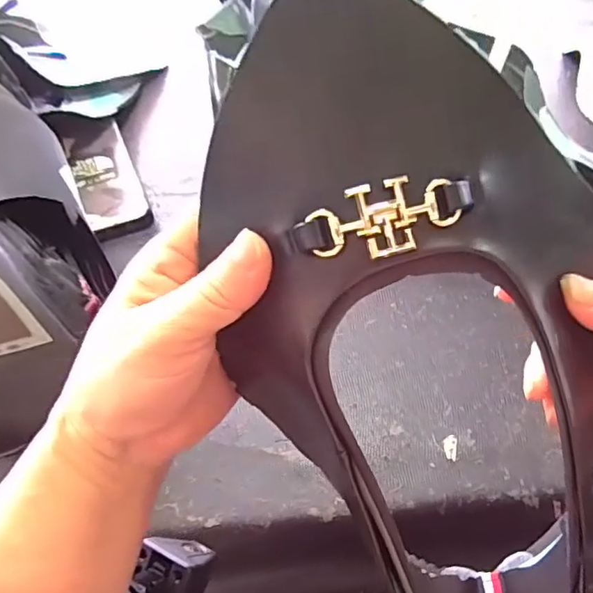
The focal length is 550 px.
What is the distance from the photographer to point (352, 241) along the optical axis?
0.627 feet

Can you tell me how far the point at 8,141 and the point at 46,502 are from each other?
314mm

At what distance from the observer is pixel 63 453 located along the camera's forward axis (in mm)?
212

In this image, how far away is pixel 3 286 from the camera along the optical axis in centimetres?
37.6

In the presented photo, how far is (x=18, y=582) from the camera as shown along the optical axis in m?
0.20

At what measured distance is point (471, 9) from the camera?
2.333 feet

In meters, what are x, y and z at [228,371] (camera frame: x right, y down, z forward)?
(-0.025, 0.035, 0.245)

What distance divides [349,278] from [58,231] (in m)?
0.33

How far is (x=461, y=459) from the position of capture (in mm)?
328

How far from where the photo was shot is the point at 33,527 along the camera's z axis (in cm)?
20.6

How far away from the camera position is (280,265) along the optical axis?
0.20 metres

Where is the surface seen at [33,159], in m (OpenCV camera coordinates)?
(-0.171, -0.086, 0.458)

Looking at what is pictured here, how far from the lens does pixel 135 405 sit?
20.5 cm

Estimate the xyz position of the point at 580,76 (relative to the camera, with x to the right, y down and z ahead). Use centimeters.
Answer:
(30.6, -22.7, 57.1)
